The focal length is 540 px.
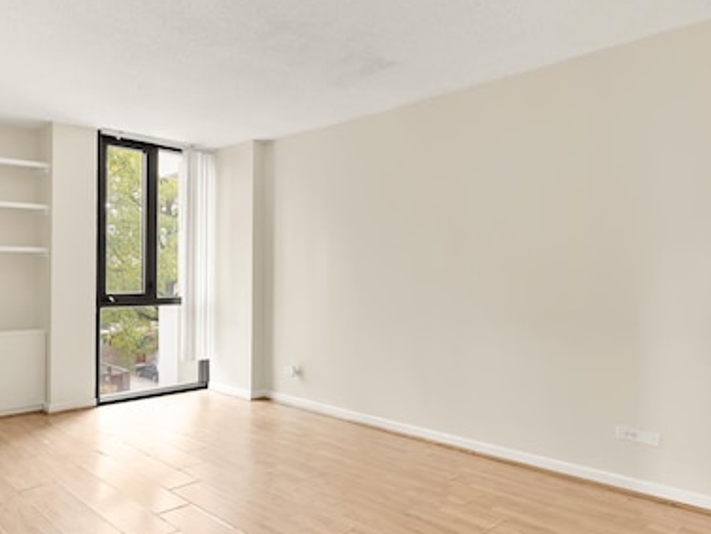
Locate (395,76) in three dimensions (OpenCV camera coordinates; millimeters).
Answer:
(278, -1364, 3917)

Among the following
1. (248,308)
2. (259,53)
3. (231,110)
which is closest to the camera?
(259,53)

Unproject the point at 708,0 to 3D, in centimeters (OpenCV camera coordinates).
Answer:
(185, -140, 292)

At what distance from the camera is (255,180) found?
5.75 m

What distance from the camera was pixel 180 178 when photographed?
20.2 ft

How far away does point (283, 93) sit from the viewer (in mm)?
4275

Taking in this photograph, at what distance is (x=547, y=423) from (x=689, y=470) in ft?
2.74

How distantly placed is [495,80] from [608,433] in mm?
2553

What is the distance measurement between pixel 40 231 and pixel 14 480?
2704mm

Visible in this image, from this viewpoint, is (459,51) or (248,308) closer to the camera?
(459,51)

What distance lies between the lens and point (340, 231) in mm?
5121

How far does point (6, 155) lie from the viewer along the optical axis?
5166 mm

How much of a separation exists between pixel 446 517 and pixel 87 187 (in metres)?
4.42

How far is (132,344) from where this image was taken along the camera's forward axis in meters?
5.96

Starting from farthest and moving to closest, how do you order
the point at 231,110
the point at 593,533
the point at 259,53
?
the point at 231,110 > the point at 259,53 > the point at 593,533

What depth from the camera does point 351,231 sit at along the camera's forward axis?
5.02 metres

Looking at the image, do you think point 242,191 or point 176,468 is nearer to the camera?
point 176,468

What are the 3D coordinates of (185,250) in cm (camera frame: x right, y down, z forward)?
(-193, -19, 612)

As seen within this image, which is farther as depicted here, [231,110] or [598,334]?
[231,110]

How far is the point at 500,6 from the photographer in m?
2.91

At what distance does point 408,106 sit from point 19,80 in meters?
2.97

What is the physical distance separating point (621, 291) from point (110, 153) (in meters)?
4.96

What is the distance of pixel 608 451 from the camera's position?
3470 mm
